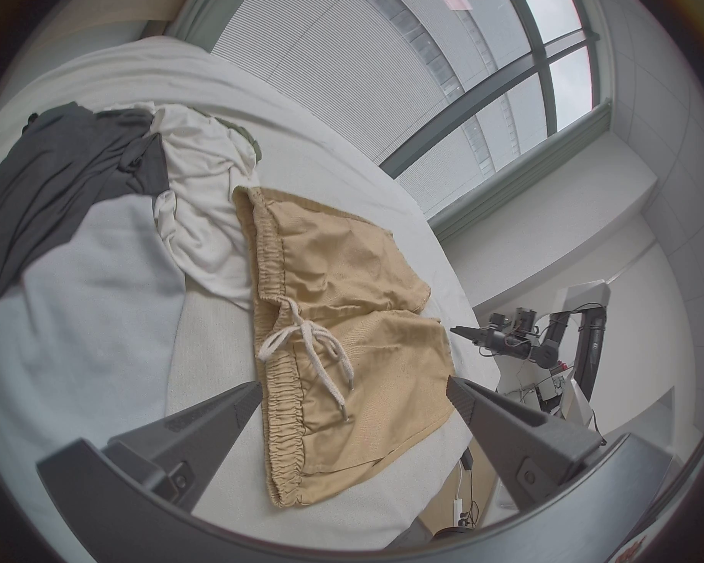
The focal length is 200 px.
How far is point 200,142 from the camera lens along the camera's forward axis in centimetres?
16.3

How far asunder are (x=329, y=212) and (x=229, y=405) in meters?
0.369

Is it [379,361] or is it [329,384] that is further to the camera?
[379,361]

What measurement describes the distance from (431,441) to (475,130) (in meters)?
1.833

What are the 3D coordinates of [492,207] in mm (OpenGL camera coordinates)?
(1469, 770, -1736)

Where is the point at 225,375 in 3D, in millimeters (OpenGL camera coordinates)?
(-108, -80, -140)

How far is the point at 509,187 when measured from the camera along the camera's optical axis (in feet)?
5.073

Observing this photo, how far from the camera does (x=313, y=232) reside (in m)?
0.234

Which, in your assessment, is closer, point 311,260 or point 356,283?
point 311,260

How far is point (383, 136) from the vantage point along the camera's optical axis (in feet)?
3.899

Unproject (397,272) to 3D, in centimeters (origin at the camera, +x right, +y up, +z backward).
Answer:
(10.8, 2.2, -46.6)

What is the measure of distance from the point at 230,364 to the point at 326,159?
1.958ft

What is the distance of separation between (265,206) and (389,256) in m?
0.342

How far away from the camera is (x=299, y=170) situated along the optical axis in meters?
0.389

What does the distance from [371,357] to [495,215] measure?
7.497 feet

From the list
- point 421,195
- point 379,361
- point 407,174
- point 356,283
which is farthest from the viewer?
point 421,195

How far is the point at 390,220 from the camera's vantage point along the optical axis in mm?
672

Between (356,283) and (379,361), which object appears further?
(356,283)

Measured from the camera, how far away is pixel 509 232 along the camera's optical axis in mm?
1665

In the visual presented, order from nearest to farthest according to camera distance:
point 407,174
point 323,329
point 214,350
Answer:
point 214,350
point 323,329
point 407,174

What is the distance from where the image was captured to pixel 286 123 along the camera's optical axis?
18.31 inches

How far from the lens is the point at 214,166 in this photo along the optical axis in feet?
0.579

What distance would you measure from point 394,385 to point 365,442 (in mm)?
108
